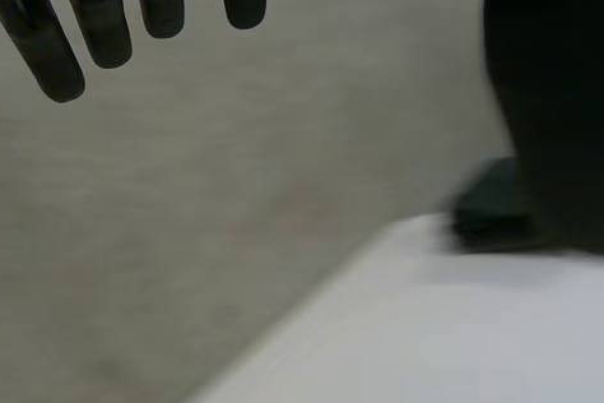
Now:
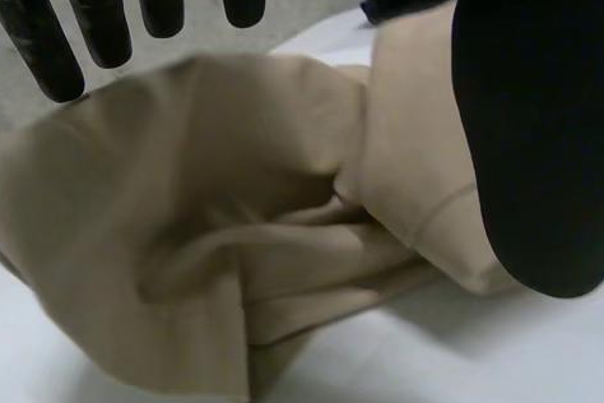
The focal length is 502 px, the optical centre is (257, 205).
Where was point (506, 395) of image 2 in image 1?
out of view
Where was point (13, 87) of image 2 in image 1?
[150, 336]
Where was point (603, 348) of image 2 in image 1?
out of view
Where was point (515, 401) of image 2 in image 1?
out of view
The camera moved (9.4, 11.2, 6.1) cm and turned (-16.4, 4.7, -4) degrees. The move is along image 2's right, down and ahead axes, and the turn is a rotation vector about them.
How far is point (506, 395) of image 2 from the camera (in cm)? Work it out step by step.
Same point in image 1: out of view, so can't triangulate
Depth ≈ 17.1 cm
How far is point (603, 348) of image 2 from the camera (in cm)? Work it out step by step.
Same point in image 1: out of view, so can't triangulate
Depth ≈ 17.6 cm
